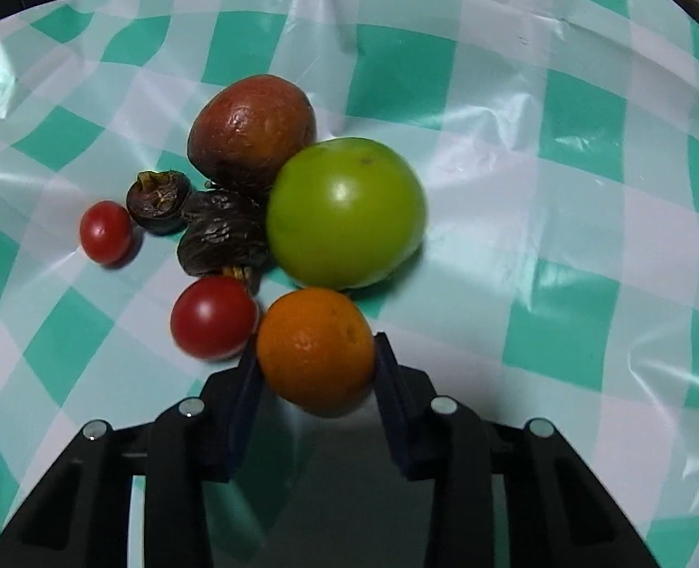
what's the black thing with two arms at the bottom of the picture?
a gripper
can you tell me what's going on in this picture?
a black two-fingered gripper is around a round orange fruit, next to a cluster of red, green and dark shriveled produce on a shiny checked cloth.
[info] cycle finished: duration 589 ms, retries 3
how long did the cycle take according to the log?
the cycle took 589 ms.
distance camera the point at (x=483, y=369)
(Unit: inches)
As far as I can tell, the point at (x=483, y=369) is 5.0 inches from the camera.
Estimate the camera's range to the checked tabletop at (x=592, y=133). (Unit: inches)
From the lens, the checked tabletop at (x=592, y=133) is about 5.4 inches away.
